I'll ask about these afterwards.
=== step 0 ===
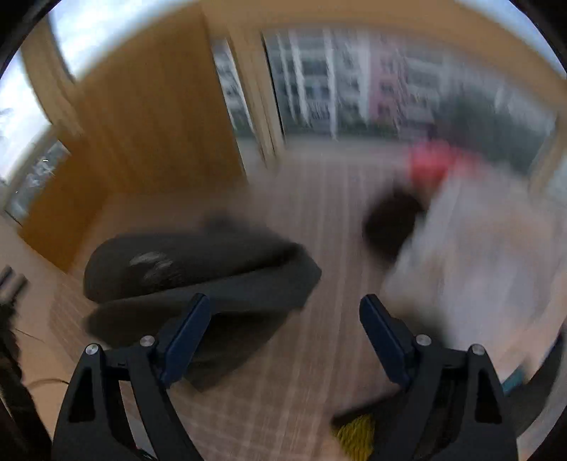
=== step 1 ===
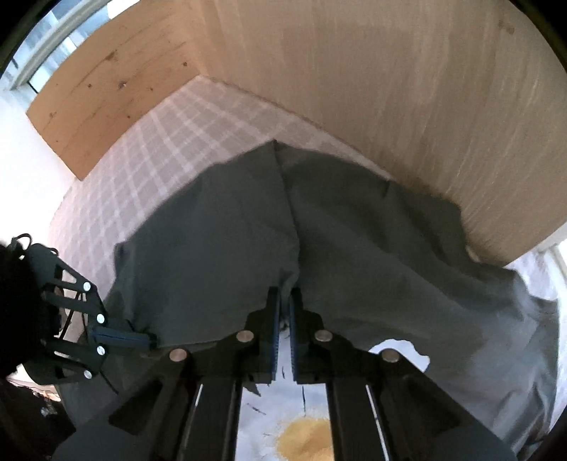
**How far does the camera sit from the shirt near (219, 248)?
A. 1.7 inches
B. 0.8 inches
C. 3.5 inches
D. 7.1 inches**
D

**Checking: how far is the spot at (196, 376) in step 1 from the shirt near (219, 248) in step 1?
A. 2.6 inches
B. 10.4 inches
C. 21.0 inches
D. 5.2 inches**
D

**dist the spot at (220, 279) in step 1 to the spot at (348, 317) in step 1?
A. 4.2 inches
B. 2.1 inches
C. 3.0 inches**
A

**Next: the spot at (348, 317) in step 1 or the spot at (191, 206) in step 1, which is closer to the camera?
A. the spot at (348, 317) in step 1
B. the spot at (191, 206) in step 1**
A

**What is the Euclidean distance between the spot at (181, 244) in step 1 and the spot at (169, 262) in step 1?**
0.9 inches

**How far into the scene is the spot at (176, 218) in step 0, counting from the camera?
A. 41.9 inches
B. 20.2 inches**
B

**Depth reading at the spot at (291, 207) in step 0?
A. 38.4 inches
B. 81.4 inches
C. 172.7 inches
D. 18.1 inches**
D

